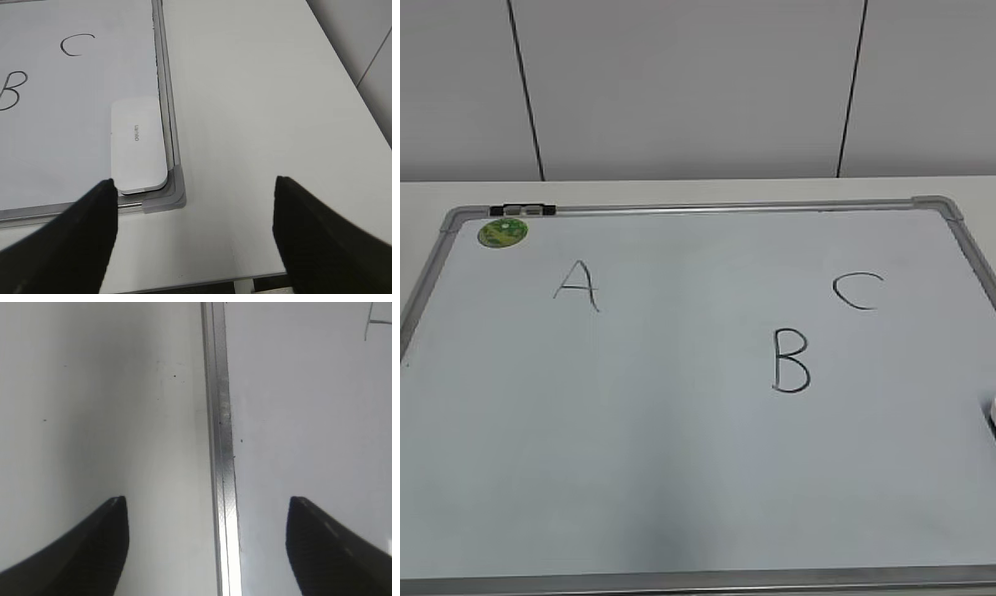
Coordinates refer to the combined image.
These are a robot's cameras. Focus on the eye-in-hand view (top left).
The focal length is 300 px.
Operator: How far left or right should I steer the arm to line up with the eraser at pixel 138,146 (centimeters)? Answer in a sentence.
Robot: Measured sideways from the fingers, the position of the eraser at pixel 138,146 is 6.4 centimeters to the left.
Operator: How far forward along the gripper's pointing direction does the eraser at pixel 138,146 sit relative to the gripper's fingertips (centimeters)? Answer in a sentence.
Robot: Along the tool axis, the eraser at pixel 138,146 sits beyond the tool tip by 22.6 centimeters.
